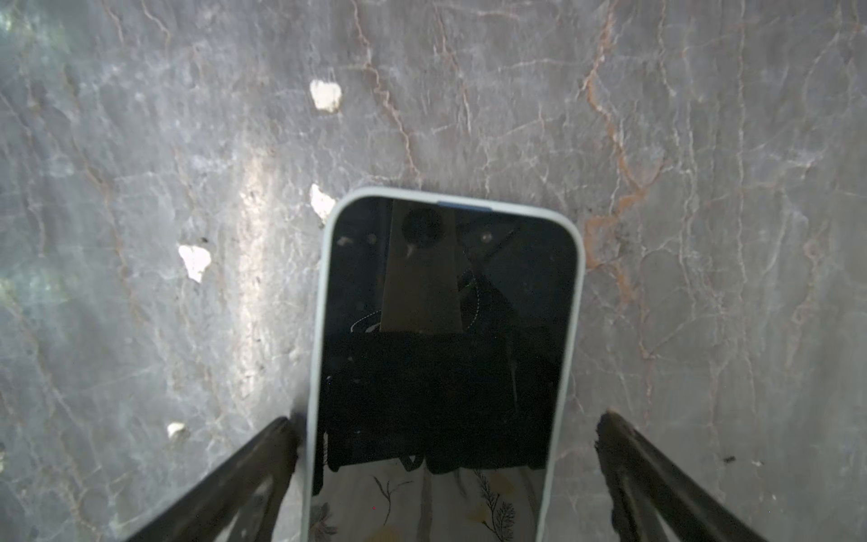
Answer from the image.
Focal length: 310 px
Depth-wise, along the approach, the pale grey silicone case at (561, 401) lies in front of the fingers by 0.9 centimetres.
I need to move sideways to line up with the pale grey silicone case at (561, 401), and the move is 4.0 centimetres right.
